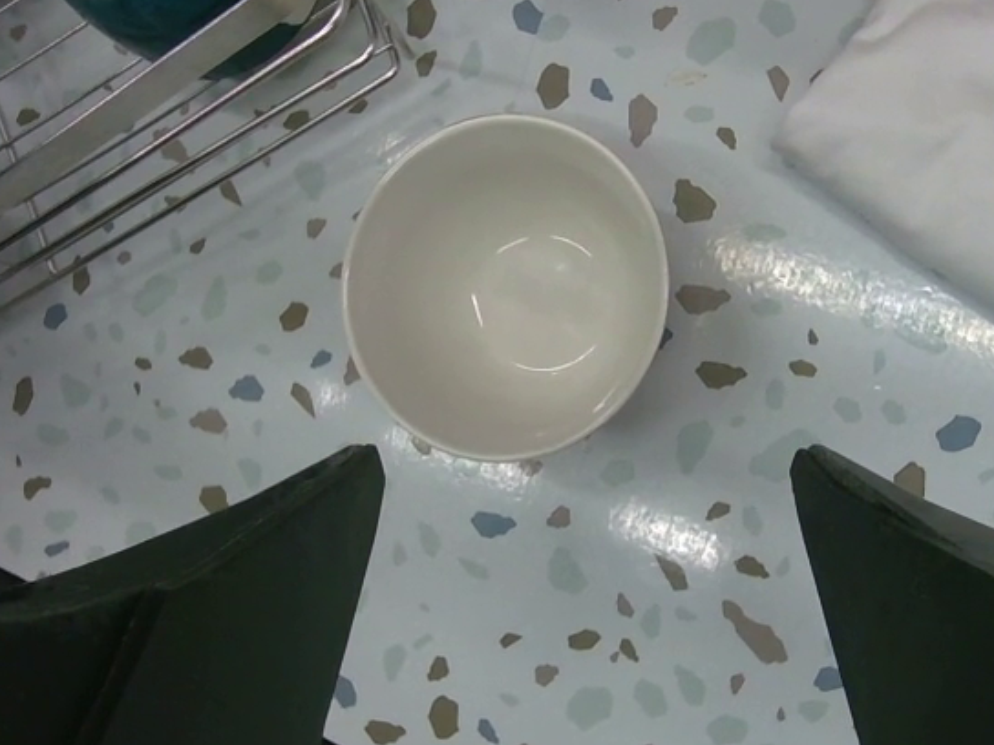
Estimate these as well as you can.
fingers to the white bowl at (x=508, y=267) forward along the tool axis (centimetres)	14.8
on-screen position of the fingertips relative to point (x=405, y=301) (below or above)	below
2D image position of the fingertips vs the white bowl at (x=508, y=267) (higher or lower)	lower
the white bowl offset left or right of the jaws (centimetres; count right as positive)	-3.3
